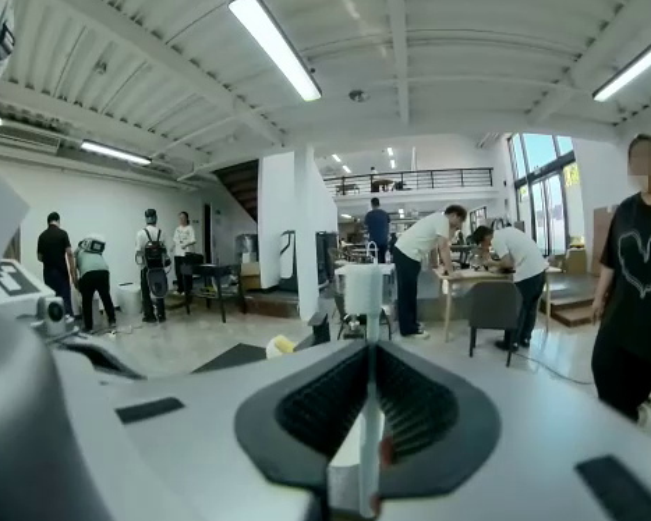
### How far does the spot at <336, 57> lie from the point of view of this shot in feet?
about 4.6ft

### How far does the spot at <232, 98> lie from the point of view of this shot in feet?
about 6.3ft

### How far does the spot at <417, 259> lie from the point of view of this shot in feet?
about 6.5ft

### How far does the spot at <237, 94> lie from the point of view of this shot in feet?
about 6.2ft

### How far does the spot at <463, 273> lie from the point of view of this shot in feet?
about 6.1ft

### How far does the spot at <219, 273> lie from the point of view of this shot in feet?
about 10.3ft

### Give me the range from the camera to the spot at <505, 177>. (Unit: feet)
about 10.9ft

